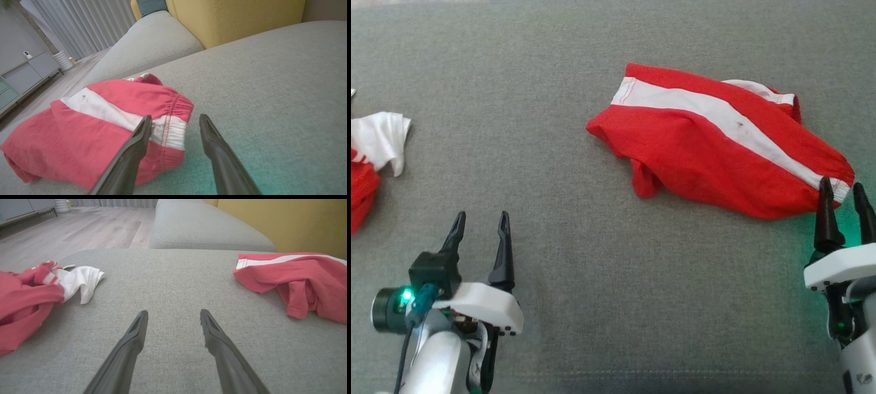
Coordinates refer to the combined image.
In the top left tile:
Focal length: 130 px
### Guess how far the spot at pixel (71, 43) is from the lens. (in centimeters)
317.5 centimeters, roughly.

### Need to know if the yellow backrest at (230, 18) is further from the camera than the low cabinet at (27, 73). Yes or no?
No

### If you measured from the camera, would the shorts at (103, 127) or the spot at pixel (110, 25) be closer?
The shorts at (103, 127) is in front.

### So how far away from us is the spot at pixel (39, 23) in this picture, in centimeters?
260.6 centimeters or so.

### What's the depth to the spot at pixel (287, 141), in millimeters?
Close to 110 millimeters.

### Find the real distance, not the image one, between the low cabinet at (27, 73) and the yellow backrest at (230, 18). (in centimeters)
Best guess: 284.5 centimeters.

